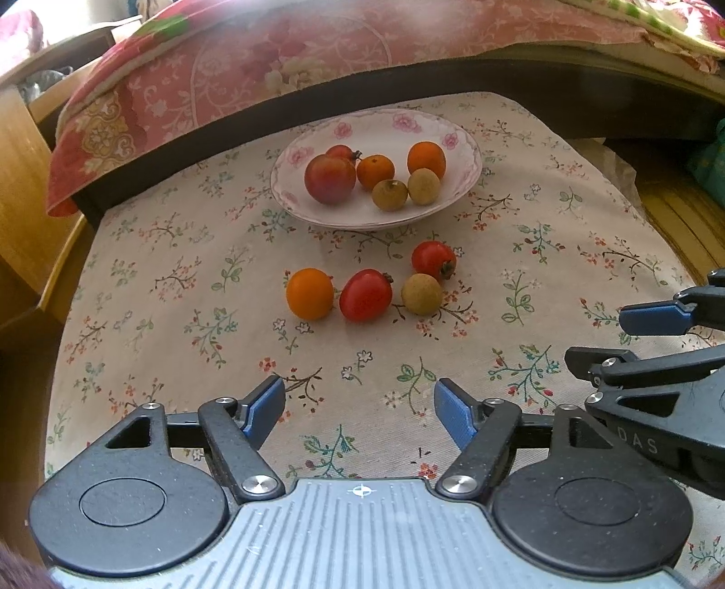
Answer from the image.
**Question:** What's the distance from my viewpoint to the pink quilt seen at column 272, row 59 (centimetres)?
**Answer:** 30.9 cm

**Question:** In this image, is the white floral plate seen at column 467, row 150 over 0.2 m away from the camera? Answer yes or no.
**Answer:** yes

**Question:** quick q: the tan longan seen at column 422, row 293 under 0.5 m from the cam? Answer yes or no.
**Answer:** yes

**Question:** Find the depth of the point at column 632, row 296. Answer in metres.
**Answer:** 0.196 m

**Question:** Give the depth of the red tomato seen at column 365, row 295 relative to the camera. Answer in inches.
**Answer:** 8.2 in

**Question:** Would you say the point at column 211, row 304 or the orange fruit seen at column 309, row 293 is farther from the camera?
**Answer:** the point at column 211, row 304

